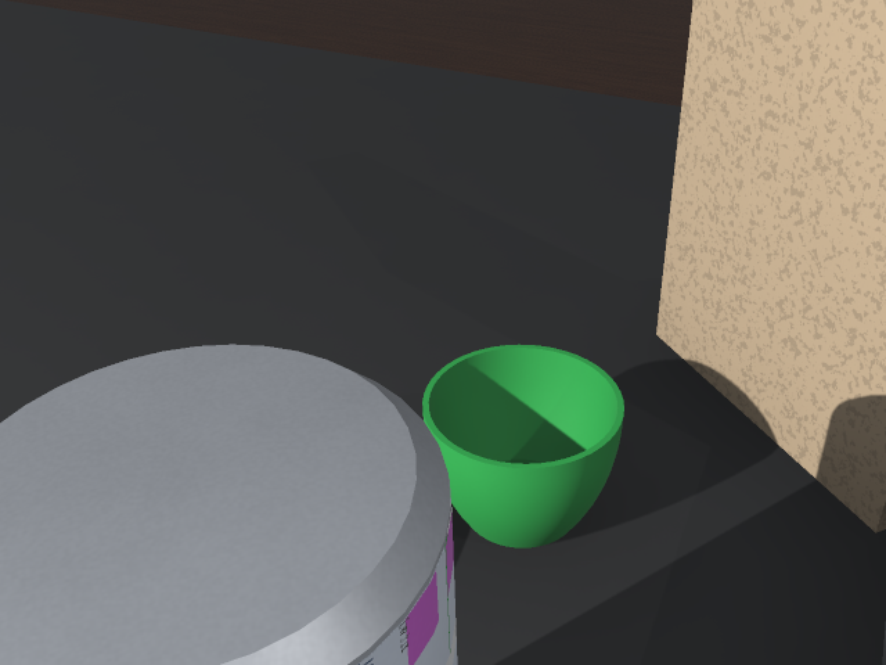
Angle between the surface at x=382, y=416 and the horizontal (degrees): 0
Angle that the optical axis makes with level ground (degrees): 34
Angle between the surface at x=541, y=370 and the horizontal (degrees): 86
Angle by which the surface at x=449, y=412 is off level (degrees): 81
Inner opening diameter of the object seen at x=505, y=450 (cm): 5.2
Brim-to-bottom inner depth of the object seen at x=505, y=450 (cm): 3.6
